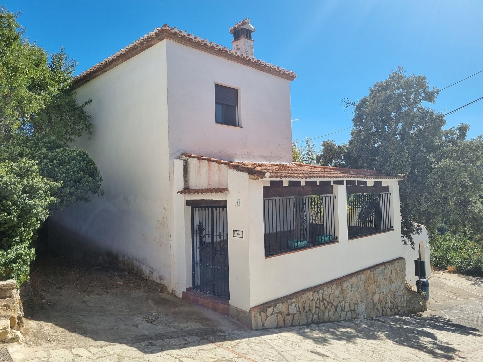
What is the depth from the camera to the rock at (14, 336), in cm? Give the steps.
Opposite edges: (1, 341), (23, 340)
Real size parallel to the image plane ≈ 29.6 cm
Apparent size = √((23 - 1)² + (341 - 340)²) = 22 px
Focal length ≈ 320 px
Depth = focal length × real size / apparent size = 320 × 29.6 / 22 = 430.5 cm
